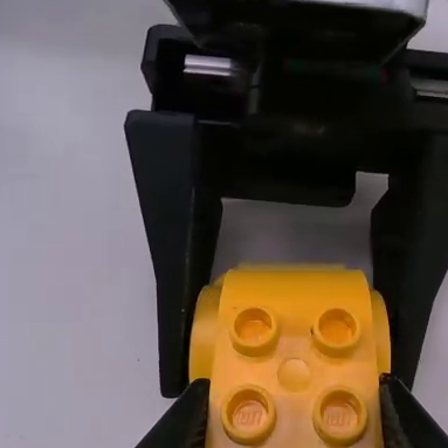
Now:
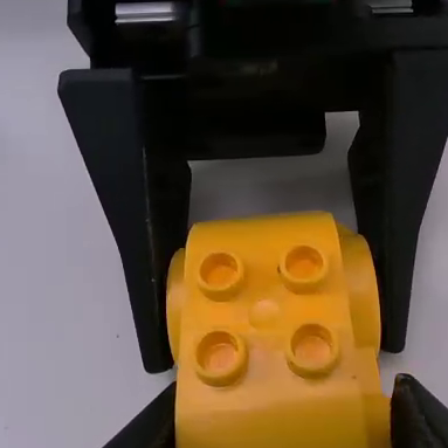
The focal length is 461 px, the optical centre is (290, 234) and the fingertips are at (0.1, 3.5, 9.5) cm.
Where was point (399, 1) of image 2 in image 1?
[441, 87]
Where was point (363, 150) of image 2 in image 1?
[388, 212]
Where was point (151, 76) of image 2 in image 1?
[206, 121]
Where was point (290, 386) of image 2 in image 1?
out of view
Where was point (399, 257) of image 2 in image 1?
[416, 321]
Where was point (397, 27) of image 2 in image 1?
[437, 112]
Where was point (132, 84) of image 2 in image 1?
[192, 129]
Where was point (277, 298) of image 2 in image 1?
[308, 359]
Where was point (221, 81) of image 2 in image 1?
[271, 134]
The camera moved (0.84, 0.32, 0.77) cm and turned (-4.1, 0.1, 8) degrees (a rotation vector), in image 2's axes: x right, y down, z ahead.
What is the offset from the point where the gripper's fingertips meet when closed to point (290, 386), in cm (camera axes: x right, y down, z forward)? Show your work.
In image 1: out of view, so can't triangulate
Estimated depth ≈ 9.0 cm
Right of the camera = (x − centre x) × depth / focal length = (290 − 290) × 9.0 / 461 = 0.0 cm
Down from the camera = (y − centre y) × depth / focal length = (386 − 234) × 9.0 / 461 = 3.0 cm
From the fingertips = (right, down, depth) − fingertips = (0.0, 3.0, 9.0) − (0.1, 3.5, 9.5) = (-0.1, -0.5, -0.5) cm
If I closed now, would that point be between the fingertips? yes
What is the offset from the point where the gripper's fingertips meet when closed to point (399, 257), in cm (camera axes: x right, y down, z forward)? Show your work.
In image 1: (416, 321)
Lens distortion: small
With the camera's turn undone = (416, 321) rotated by (4.1, -0.1, -8) degrees = (422, 269)
Parallax in x = 422 − 399 = 23 px
Pixels from centre = 422 − 290 = 132 px
Depth = (focal length × move right − pixels from centre × move ahead) / parallax = (461 × 0.84 − 132 × 0.77) / 23 = (387.24 − 101.64) / 23 = 285.6 / 23 = 12.4 cm
Right of the camera = (x − centre x) × depth / focal length = (399 − 290) × 12.4 / 461 = 2.9 cm
Down from the camera = (y − centre y) × depth / focal length = (257 − 234) × 12.4 / 461 = 0.6 cm
From the fingertips = (right, down, depth) − fingertips = (2.9, 0.6, 12.4) − (0.1, 3.5, 9.5) = (2.8, -2.9, 2.9) cm
If I closed now, would that point be between the fingertips? no
